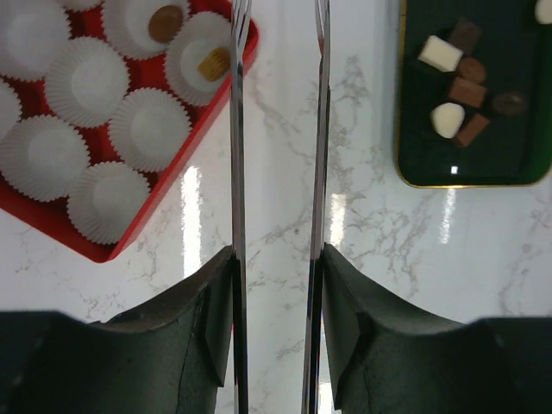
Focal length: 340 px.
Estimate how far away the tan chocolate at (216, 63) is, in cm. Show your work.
Real span ≈ 2.0 cm
Endpoints: (208, 55), (225, 72)
Apparent span = √((225 - 208)² + (72 - 55)²) = 24 px
Distance from the camera = focal length · real span / apparent span = 340 · 2.0 / 24 = 28.3 cm
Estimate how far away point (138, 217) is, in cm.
29.2
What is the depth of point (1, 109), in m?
0.29
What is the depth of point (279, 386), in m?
0.41
